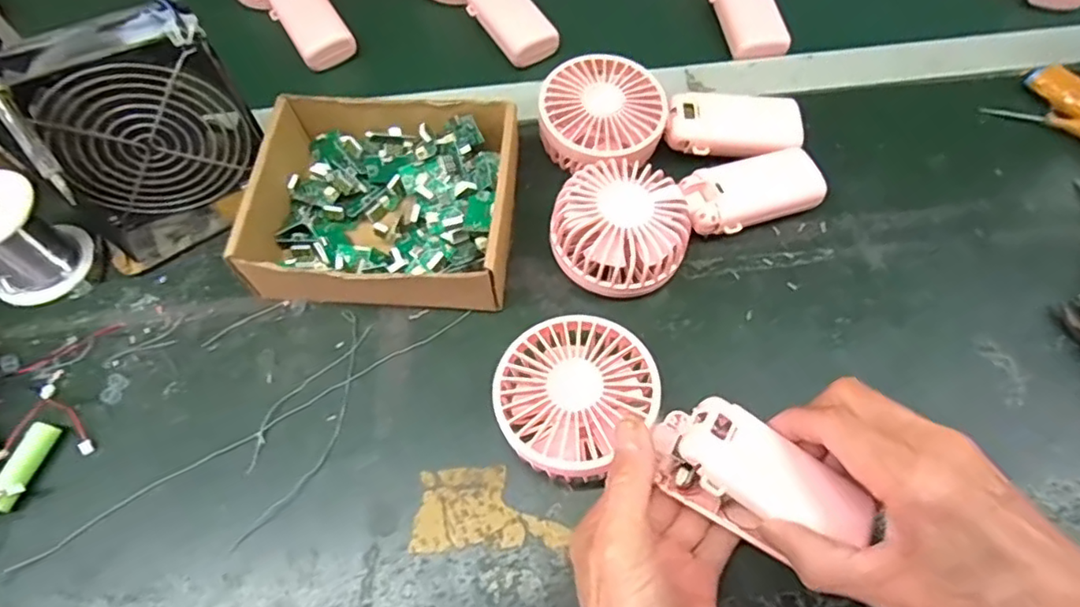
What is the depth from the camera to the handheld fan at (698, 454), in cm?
31.1
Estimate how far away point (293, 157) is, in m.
0.382
